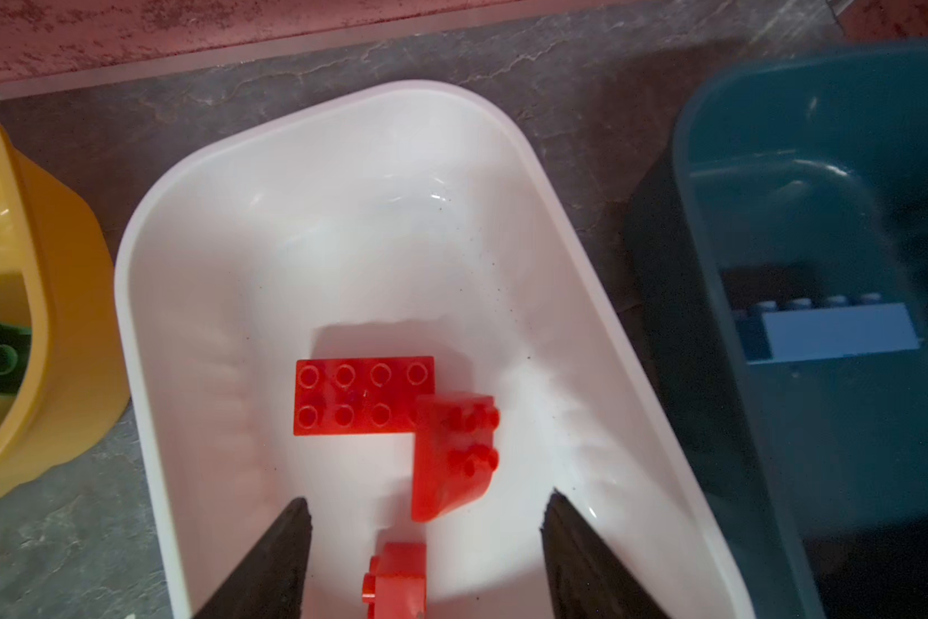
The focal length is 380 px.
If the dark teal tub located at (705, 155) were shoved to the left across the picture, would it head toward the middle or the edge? the middle
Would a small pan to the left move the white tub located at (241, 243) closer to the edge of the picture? no
